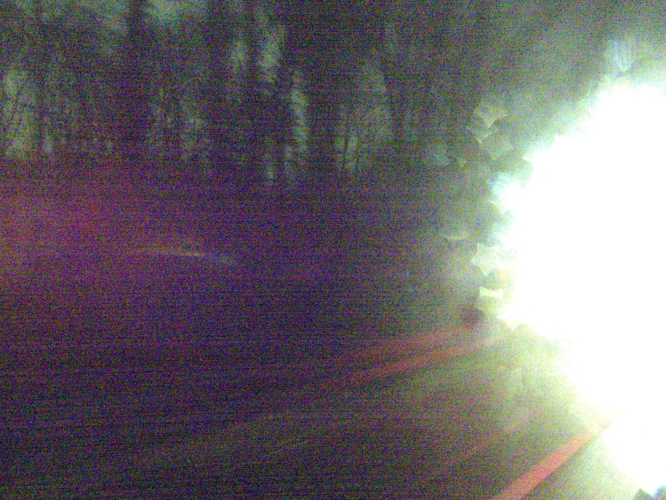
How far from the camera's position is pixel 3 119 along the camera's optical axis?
7.75m

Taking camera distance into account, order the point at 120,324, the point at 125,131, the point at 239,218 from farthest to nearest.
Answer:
the point at 120,324
the point at 239,218
the point at 125,131

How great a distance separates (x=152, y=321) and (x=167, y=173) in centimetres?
424

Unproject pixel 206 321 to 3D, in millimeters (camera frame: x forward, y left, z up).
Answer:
(10957, 3263, -1780)

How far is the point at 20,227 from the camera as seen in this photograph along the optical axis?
15.7 ft

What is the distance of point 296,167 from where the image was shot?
25320mm

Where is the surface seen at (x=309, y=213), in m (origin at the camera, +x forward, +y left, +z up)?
(7.39, 0.39, 0.62)

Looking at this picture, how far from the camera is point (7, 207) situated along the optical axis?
473 cm

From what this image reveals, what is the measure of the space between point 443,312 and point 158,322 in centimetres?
671

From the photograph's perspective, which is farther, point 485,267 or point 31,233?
point 485,267

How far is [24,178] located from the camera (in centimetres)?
482

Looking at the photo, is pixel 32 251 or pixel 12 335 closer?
pixel 32 251

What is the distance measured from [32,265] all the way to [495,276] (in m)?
10.5

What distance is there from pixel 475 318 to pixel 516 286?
207 cm

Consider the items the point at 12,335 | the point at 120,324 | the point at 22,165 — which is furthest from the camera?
the point at 120,324

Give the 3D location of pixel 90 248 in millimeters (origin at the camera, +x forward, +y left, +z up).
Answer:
(5005, 2826, 13)

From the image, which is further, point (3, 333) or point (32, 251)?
point (3, 333)

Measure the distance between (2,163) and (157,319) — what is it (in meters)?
5.01

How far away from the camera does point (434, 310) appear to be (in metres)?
10.1

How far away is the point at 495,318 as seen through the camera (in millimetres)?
10144

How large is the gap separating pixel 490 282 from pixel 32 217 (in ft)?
37.7

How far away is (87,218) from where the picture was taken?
516cm

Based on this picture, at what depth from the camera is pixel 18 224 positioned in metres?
5.33
